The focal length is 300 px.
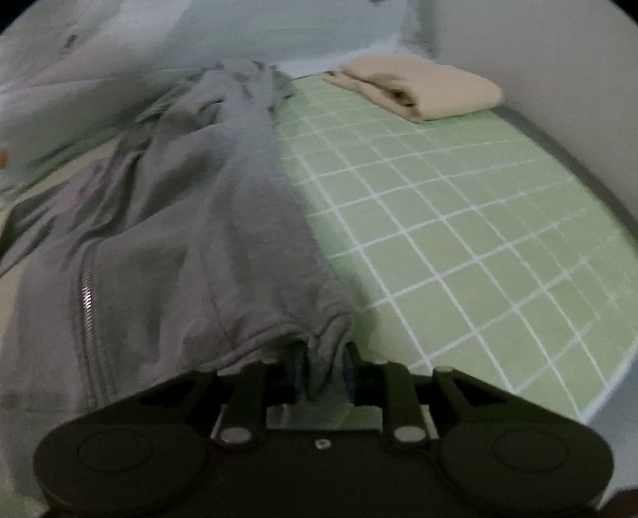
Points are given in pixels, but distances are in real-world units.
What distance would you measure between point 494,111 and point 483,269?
354 mm

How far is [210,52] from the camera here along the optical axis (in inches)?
15.12

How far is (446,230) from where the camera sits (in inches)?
8.47

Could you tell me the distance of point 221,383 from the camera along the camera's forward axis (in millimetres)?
79

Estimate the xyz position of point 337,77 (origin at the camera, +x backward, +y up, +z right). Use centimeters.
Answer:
(-41.1, 32.5, 2.1)

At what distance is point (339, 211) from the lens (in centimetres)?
22.9

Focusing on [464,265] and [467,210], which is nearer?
[464,265]

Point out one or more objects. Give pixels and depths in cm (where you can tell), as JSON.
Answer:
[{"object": "folded cream garment", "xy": [423, 85], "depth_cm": 30.3}, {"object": "grey zip-up hoodie", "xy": [191, 224]}, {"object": "green checked mattress", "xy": [458, 240], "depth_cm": 20.9}]

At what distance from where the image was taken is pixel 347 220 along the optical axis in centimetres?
22.2

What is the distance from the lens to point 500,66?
339mm

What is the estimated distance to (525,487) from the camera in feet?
0.107

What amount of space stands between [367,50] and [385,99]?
25.6cm

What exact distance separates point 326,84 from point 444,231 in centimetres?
35.5

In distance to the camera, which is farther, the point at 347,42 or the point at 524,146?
the point at 347,42

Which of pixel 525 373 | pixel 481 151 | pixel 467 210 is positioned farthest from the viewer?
pixel 481 151

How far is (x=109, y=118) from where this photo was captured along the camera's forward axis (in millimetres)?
384

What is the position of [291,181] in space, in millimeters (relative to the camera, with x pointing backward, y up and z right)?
(-253, 83, -30)

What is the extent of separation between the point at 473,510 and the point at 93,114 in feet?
2.123
